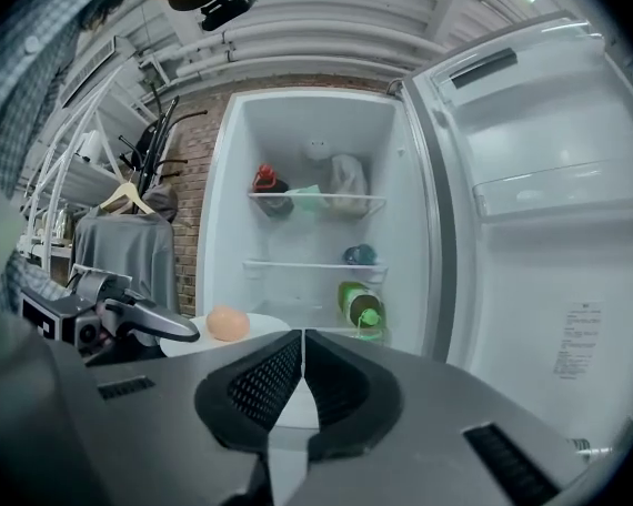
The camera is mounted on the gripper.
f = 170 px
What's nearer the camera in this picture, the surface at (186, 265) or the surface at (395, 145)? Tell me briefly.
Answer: I'd say the surface at (395, 145).
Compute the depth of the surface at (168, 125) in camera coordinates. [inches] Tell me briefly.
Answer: It's roughly 17.3 inches from the lens.
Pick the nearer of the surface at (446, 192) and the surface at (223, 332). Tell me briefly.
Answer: The surface at (223, 332).
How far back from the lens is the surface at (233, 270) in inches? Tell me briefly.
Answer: 15.0 inches or so.
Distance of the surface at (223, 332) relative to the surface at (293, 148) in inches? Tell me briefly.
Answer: Somewhere around 22.4 inches.
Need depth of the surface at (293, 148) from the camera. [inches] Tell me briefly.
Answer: Around 20.2 inches.
